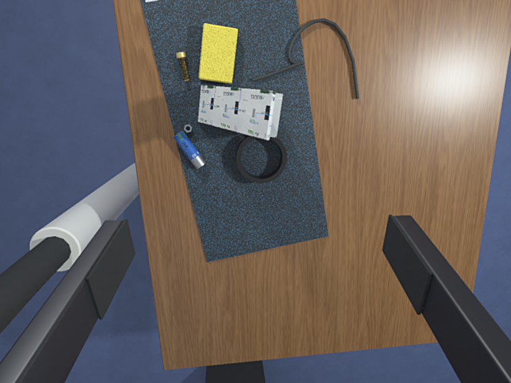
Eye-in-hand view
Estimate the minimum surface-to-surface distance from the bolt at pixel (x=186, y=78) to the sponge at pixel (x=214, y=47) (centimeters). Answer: 1.7
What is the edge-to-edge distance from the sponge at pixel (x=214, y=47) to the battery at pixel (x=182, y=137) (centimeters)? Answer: 9.3
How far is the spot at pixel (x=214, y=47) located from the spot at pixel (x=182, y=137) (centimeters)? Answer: 15.8
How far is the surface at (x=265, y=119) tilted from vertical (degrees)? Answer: 31
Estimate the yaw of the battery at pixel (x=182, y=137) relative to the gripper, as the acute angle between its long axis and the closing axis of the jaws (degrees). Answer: 57
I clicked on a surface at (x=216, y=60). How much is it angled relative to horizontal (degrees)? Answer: 0
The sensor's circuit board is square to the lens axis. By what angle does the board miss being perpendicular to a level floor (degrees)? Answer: 74
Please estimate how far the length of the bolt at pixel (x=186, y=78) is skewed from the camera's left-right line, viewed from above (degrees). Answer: 79
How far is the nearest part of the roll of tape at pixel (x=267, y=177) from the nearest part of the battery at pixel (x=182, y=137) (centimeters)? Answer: 5.5
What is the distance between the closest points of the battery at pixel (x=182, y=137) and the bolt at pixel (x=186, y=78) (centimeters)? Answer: 8.3
